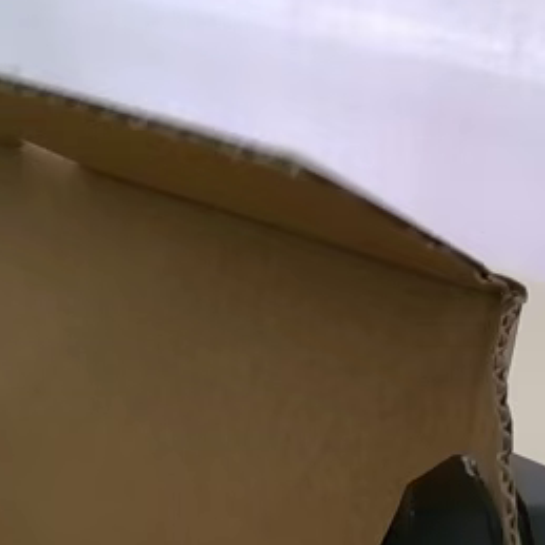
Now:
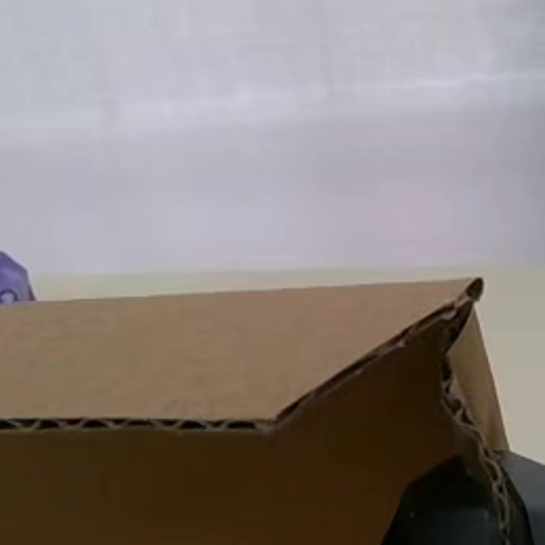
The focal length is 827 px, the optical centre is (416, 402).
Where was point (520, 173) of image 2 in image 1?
out of view
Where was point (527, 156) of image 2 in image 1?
out of view
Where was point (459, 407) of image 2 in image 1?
on the gripper
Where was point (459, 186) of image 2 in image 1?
out of view
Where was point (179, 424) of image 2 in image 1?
on the gripper
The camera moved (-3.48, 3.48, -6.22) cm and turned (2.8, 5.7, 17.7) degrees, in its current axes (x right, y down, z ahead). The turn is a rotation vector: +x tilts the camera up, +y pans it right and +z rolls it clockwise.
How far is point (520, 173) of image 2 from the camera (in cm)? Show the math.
Same point in image 1: out of view, so can't triangulate
Estimated depth ≈ 74.7 cm
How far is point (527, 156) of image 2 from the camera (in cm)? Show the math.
Same point in image 1: out of view, so can't triangulate
Estimated depth ≈ 73.7 cm
